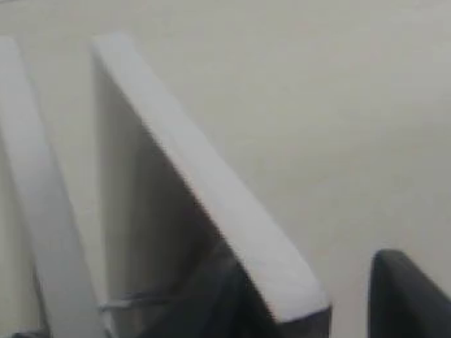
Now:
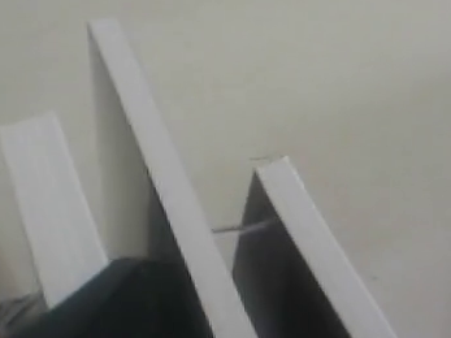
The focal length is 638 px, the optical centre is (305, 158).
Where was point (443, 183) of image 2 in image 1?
[406, 239]
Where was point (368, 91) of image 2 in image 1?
[327, 137]
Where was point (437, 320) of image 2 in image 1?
out of view
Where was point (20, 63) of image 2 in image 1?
out of view
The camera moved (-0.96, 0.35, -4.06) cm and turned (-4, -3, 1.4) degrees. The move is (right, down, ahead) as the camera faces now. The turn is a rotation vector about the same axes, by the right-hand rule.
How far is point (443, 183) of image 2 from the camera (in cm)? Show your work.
In image 1: (406, 239)
Lens distortion: small
With the camera's turn undone = (406, 239) rotated by (4, 3, -1.4) degrees = (441, 192)
Shift in y = 192 − 183 = 9 px, too small to triangulate
Depth by eye ≈ 45.8 cm
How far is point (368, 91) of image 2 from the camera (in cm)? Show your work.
In image 1: (327, 137)
Lens distortion: small
With the camera's turn undone = (327, 137) rotated by (4, 3, -1.4) degrees = (360, 91)
Shift in x = 360 − 368 = -8 px, too small to triangulate
Depth by eye ≈ 50.3 cm
